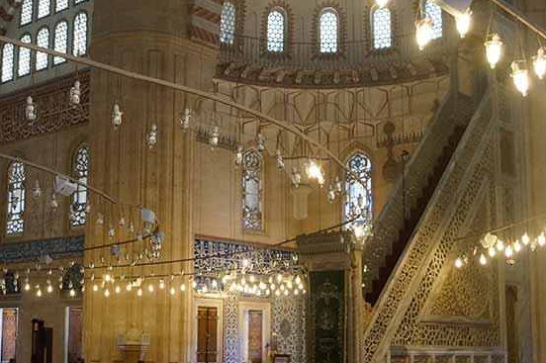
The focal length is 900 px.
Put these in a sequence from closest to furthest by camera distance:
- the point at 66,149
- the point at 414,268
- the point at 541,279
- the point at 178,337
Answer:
the point at 414,268, the point at 541,279, the point at 178,337, the point at 66,149

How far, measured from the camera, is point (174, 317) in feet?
45.8

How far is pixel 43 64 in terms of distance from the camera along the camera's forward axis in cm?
2014

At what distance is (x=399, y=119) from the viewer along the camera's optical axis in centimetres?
1891

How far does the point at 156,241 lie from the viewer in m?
13.4

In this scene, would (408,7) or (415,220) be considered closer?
(415,220)

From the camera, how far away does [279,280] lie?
18.4m

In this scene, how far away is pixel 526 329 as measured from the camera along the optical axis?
10.6 meters

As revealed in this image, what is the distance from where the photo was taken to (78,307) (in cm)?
1836

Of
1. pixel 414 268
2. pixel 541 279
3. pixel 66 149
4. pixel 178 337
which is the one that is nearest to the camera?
pixel 414 268

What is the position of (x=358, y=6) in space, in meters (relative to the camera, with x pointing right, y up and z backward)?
(1.84, 3.80, -19.83)

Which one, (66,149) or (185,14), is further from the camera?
(66,149)

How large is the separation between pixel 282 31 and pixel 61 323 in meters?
7.89

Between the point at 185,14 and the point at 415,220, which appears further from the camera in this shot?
the point at 185,14

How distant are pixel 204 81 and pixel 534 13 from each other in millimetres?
5693

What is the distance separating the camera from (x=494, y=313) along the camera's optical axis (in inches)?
392

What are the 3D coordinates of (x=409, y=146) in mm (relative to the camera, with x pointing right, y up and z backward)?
(2763, 699, -18539)

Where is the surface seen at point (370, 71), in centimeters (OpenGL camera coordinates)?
(203, 229, -1911)

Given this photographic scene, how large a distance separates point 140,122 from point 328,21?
23.5ft

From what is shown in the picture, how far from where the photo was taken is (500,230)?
32.6ft

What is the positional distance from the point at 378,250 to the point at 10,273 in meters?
12.6

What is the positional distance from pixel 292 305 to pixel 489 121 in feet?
30.6

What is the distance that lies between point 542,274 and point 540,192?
0.96m
